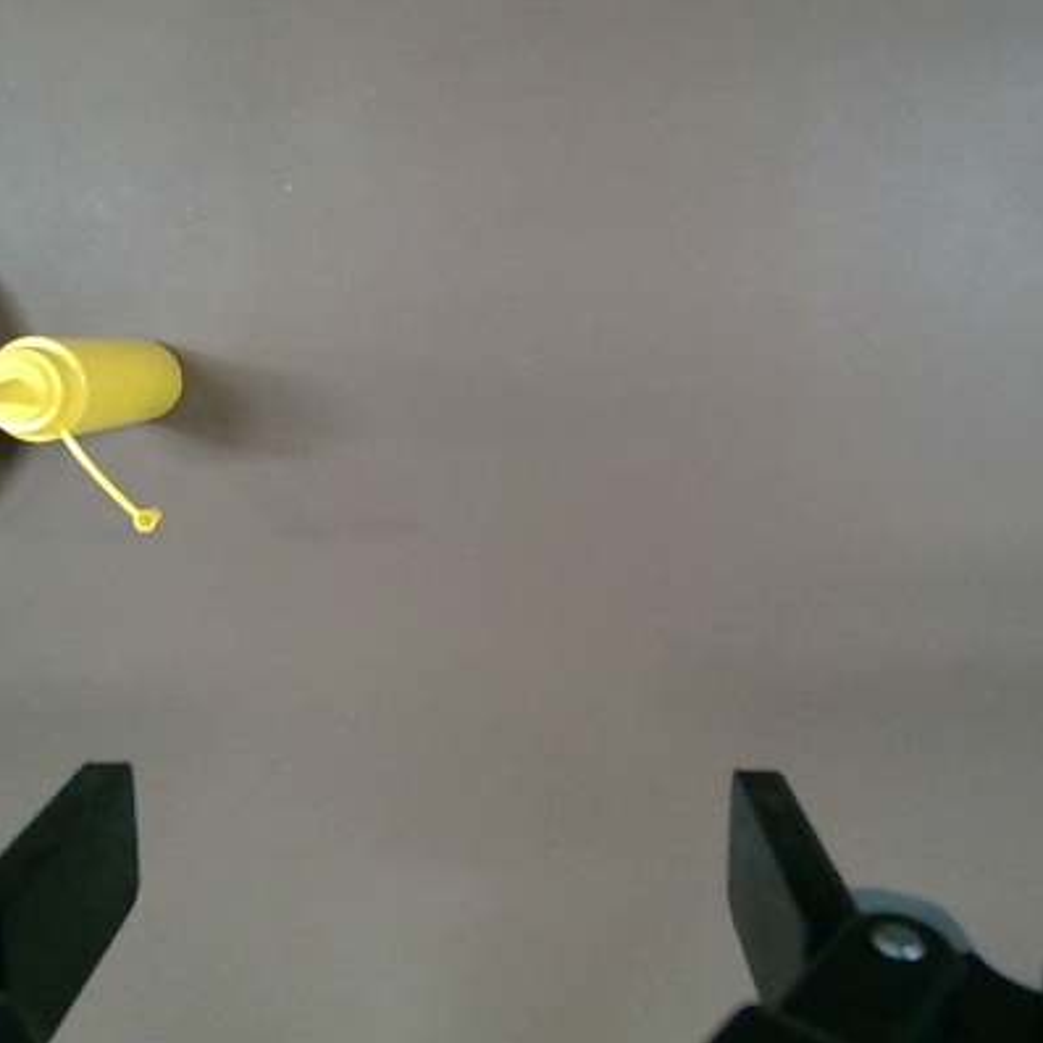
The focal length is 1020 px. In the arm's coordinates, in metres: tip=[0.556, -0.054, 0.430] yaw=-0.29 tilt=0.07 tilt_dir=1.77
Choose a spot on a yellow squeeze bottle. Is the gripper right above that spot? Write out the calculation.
Yellow squeeze bottle: at (43, 390)
Going straight down, the gripper lands at: (506, 481)
Error right in the image ≈ -0.200 m
Error up in the image ≈ 0.061 m
Image right, in the arm's axes = (cos(yaw), sin(yaw)) = (cos(-0.29), sin(-0.29)) = (0.958, -0.286)
Image up, in the arm's axes = (-sin(yaw), cos(yaw)) = (0.286, 0.958)
Move = error right × image right + error up × image up = -0.200 × (0.958, -0.286) + 0.061 × (0.286, 0.958) = (-0.174, 0.116) m
New position = tip + move = (0.556, -0.054) + (-0.174, 0.116) = (0.382, 0.062) m
Distance to move = √((-0.174)² + 0.116²) = 0.209 m
Lined up (within 0.02 m)? 0.209 ≥ 0.02, so no
